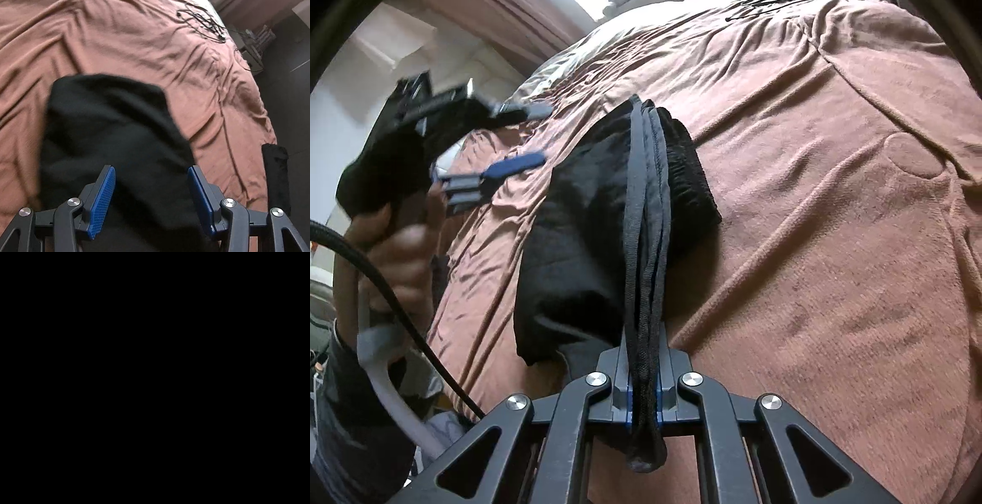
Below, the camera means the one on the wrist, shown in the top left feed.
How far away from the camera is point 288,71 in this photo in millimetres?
1219

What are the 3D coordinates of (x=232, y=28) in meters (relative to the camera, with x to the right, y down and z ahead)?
(0.745, -0.924, 1.335)

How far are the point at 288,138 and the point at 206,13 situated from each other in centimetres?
123.6

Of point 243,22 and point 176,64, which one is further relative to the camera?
point 243,22

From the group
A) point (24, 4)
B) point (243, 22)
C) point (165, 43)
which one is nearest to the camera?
point (24, 4)

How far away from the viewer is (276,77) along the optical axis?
132.6 cm

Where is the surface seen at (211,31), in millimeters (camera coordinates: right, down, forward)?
(224, -373, 583)

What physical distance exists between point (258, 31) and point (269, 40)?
0.533ft

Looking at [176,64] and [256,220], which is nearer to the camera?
[256,220]

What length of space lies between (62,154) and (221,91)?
0.41 meters

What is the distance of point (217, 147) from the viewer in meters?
0.34

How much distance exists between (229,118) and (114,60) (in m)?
0.31

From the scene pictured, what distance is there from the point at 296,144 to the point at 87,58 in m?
1.60

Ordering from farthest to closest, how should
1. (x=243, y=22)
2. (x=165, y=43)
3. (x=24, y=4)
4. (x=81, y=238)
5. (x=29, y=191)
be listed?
(x=243, y=22), (x=165, y=43), (x=24, y=4), (x=29, y=191), (x=81, y=238)

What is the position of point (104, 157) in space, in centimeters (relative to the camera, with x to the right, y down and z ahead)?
(-4.9, 3.1, 16.1)

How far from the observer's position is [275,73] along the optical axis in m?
1.34

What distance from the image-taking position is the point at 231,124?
0.41 m

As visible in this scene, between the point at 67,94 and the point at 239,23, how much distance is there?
1754 mm

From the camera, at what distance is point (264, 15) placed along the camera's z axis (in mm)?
1202

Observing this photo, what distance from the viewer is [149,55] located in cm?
31.7

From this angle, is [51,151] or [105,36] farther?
[105,36]

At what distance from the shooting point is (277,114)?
1.30 meters

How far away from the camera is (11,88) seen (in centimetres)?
14.7
